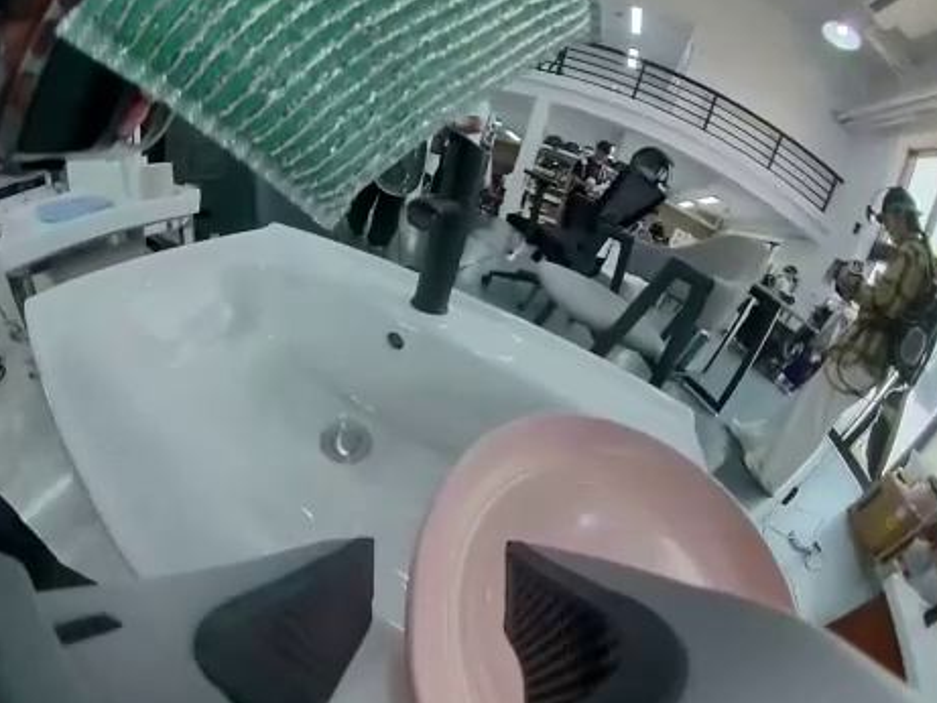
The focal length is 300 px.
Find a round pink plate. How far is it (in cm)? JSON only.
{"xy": [561, 482], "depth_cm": 15.3}
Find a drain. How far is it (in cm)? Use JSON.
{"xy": [346, 441], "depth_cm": 32.5}
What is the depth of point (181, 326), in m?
0.317
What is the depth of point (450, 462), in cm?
33.3
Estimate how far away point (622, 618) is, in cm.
5.4
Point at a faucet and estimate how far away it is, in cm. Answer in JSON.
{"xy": [454, 206], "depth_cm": 26.9}
